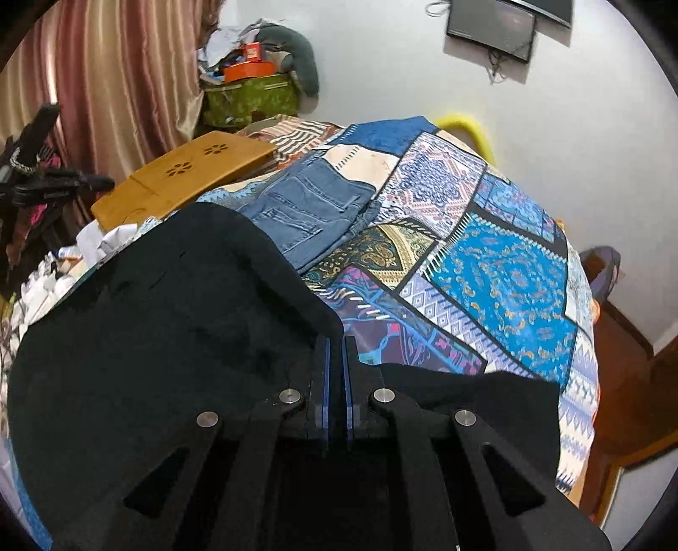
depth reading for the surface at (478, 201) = 445 millimeters
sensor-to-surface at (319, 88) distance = 1272 millimeters
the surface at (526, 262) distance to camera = 341 millimeters
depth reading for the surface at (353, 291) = 249 millimeters
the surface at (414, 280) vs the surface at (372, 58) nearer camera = the surface at (414, 280)
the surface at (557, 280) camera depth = 313 millimeters
